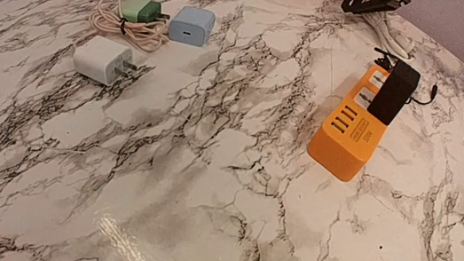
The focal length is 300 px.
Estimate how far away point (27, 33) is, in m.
0.32
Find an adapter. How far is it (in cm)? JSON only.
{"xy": [103, 59], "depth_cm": 25.4}
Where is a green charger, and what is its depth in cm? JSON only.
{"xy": [138, 10], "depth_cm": 31.3}
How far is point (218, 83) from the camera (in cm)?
28.7
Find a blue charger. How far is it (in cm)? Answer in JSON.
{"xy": [192, 25], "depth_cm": 30.4}
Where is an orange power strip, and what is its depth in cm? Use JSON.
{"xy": [343, 145], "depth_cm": 21.5}
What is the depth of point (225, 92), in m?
0.28
